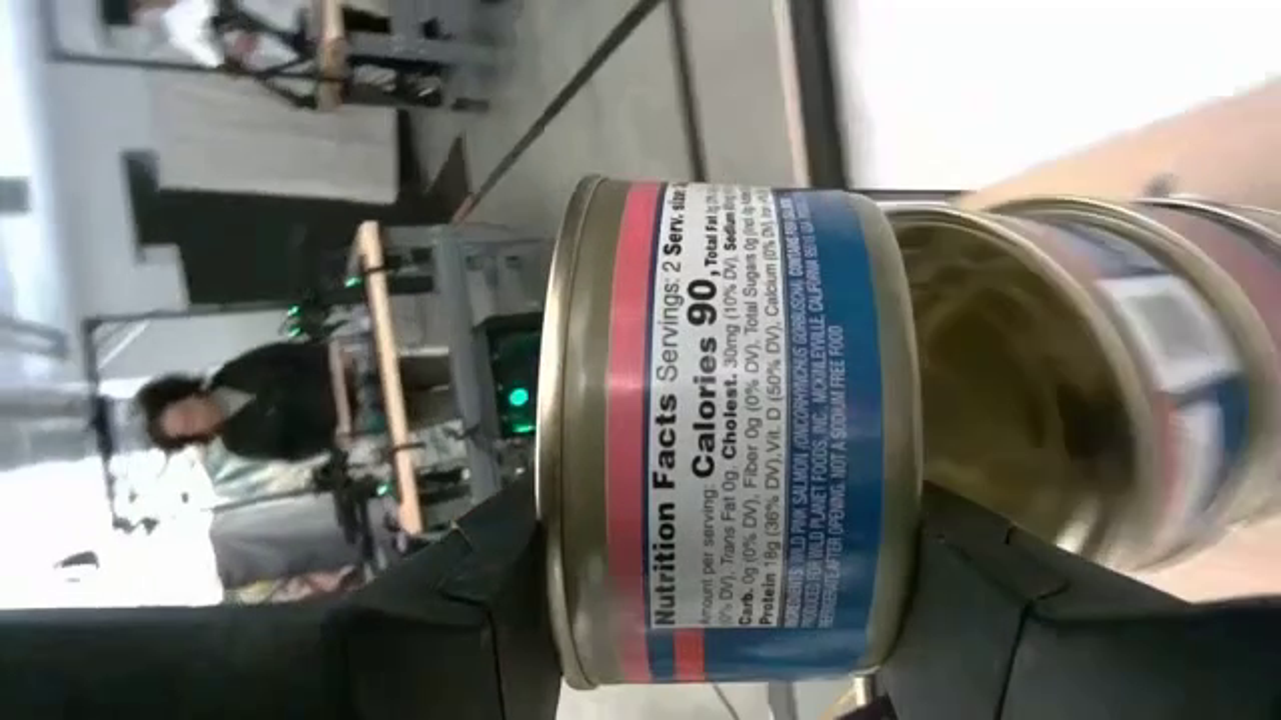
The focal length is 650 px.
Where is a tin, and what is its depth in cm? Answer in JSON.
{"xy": [727, 469], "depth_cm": 7.2}
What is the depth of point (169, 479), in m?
3.375
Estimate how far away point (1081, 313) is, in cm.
9.4
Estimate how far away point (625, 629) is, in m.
0.080
